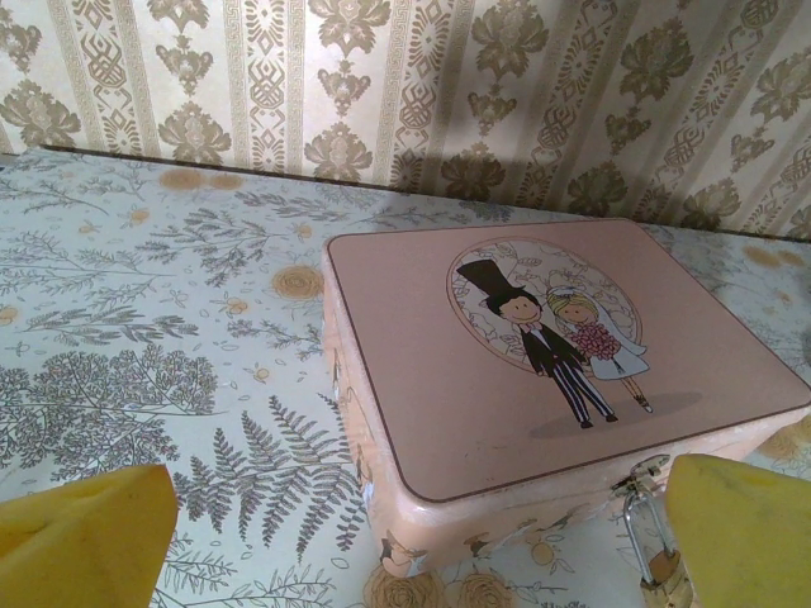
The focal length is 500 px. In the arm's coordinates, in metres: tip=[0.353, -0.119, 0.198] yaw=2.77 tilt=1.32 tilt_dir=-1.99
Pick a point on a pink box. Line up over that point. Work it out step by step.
Pink box: pixel (545, 356)
Going straight down, the gripper lands: below the image
Offset right in the image ≈ 0.085 m
Offset up in the image ≈ 0.130 m
Image right, in the arm's axes = (cos(yaw), sin(yaw)) = (cos(2.77), sin(2.77)) = (-0.932, 0.363)
Image up, in the arm's axes = (-sin(yaw), cos(yaw)) = (-0.363, -0.932)
Move = offset right × image right + offset up × image up = 0.085 × (-0.932, 0.363) + 0.130 × (-0.363, -0.932) = (-0.126, -0.090) m
Target = tip + move = (0.353, -0.119) + (-0.126, -0.090) = (0.227, -0.209) m
Length of the move = √((-0.126)² + (-0.090)²) = 0.155 m
Lined up before the move (within 0.02 m)? 0.155 ≥ 0.02, so no
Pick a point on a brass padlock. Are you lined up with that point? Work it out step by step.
Brass padlock: pixel (659, 568)
Going straight down, the gripper lands: below the image
Offset right in the image ≈ 0.154 m
Offset up in the image ≈ 0.054 m
Image right, in the arm's axes = (cos(yaw), sin(yaw)) = (cos(2.77), sin(2.77)) = (-0.932, 0.363)
Image up, in the arm's axes = (-sin(yaw), cos(yaw)) = (-0.363, -0.932)
Move = offset right × image right + offset up × image up = 0.154 × (-0.932, 0.363) + 0.054 × (-0.363, -0.932) = (-0.163, 0.006) m
Target = tip + move = (0.353, -0.119) + (-0.163, 0.006) = (0.190, -0.113) m
Length of the move = √((-0.163)² + 0.006²) = 0.163 m
Lined up (within 0.02 m)? 0.163 ≥ 0.02, so no
